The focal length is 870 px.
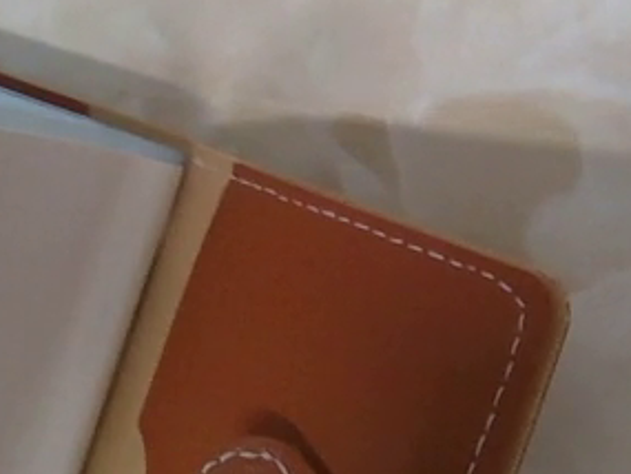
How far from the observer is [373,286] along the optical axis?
101 mm

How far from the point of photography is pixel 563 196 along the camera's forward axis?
124 mm

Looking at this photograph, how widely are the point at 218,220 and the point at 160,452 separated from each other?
0.103 ft

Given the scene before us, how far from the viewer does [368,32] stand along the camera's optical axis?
0.139 m

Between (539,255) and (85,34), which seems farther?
(85,34)

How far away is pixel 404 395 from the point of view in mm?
96

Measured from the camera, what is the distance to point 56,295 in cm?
11.6

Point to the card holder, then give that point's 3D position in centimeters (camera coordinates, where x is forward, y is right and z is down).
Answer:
(350, 333), at (10.2, 0.4, 1.1)

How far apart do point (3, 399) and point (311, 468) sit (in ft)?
0.136

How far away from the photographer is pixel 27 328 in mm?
115

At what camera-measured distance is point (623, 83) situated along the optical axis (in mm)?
122

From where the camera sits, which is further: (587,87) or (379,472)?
(587,87)

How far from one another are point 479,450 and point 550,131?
55 mm

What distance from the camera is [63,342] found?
119 mm

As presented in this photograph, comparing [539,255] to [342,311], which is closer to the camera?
[342,311]

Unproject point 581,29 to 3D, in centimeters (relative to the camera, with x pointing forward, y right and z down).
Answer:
(12.5, 3.9, -3.1)

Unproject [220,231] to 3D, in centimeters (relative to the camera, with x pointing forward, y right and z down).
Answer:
(11.8, -1.2, -0.1)
